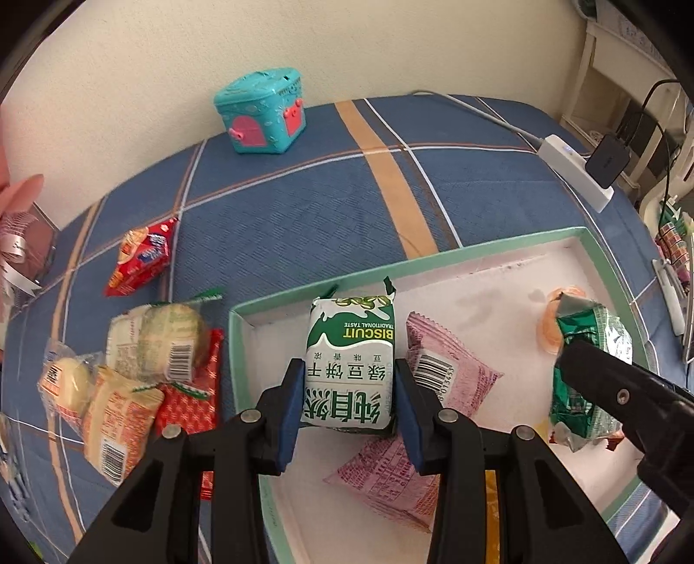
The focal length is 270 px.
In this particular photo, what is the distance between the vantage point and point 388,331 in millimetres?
114

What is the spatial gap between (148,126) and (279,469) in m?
0.430

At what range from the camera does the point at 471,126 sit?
0.864 feet

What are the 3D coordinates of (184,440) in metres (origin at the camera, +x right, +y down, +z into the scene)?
(-0.048, 0.043, 0.061)

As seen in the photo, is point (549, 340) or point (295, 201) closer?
point (549, 340)

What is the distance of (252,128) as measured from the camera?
0.223m

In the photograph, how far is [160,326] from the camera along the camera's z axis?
14.5 centimetres

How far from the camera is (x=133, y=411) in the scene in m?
0.122

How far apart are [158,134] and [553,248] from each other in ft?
1.626

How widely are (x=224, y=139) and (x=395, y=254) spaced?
290mm

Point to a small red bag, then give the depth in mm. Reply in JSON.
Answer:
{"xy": [143, 256], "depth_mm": 157}

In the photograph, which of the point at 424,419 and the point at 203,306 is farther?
the point at 203,306

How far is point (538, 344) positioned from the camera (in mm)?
150

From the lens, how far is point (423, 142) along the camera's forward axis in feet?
0.790

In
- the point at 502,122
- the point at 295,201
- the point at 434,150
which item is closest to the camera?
the point at 295,201

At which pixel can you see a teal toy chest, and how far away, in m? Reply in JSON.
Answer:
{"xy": [263, 111], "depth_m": 0.200}

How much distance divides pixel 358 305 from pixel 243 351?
77 millimetres

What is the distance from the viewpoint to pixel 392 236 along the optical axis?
7.61 inches

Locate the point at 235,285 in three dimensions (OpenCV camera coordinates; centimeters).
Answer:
(-8.1, -0.9, 18.4)

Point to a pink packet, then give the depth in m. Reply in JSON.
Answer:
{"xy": [447, 369], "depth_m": 0.122}
